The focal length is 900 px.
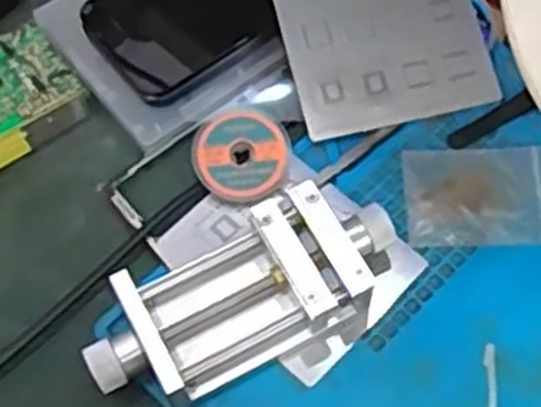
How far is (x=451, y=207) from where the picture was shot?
42.1 centimetres

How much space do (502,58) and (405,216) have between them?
0.349ft

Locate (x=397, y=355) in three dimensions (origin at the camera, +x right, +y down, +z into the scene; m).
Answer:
(0.055, 0.066, 0.389)

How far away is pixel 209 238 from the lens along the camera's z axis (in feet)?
1.388

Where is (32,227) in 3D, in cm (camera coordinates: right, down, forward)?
(-11.3, 1.2, 43.4)

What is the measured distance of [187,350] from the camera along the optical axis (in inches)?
15.37

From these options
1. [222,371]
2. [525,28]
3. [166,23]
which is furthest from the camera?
[166,23]

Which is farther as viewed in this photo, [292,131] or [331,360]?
[292,131]

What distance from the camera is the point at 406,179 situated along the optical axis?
428mm

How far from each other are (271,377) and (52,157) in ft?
0.525

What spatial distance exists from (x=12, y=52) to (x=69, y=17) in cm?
3.5

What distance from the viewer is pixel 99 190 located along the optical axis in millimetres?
439

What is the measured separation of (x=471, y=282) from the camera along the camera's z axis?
1.326 ft

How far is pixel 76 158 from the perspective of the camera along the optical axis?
0.450 meters

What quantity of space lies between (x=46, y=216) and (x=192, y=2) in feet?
1.143

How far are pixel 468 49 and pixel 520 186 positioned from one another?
0.078m

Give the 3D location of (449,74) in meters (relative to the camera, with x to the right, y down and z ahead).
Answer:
(0.090, -0.065, 0.448)

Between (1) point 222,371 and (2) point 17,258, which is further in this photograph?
(2) point 17,258

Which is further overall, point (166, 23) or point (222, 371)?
point (166, 23)

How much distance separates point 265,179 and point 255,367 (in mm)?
90

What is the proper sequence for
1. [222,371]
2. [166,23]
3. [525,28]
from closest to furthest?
[525,28] < [222,371] < [166,23]

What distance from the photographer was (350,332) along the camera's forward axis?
1.295ft

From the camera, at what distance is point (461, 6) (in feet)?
1.499
